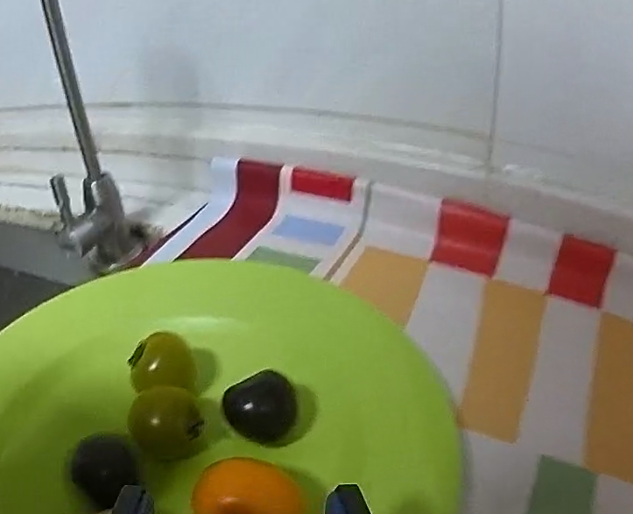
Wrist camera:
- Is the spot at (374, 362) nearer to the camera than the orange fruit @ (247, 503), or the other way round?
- The orange fruit @ (247, 503).
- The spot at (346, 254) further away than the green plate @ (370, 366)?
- Yes.
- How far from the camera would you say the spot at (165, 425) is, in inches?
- About 7.0 inches.
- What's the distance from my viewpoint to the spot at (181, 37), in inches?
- About 13.5 inches.
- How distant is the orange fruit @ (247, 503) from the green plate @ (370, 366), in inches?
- About 3.3 inches.
